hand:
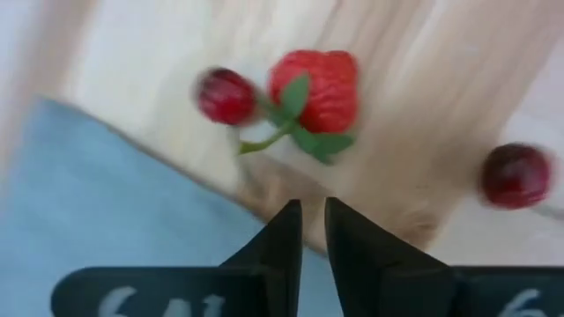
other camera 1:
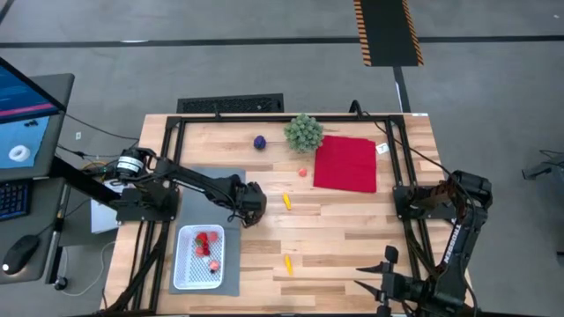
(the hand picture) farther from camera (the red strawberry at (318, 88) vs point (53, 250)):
point (53, 250)
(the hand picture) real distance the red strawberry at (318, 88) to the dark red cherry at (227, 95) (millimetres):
34
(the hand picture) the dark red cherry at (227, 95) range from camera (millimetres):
106
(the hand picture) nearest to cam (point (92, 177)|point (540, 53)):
point (540, 53)
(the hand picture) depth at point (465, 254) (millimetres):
113
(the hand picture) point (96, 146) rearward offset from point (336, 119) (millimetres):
37
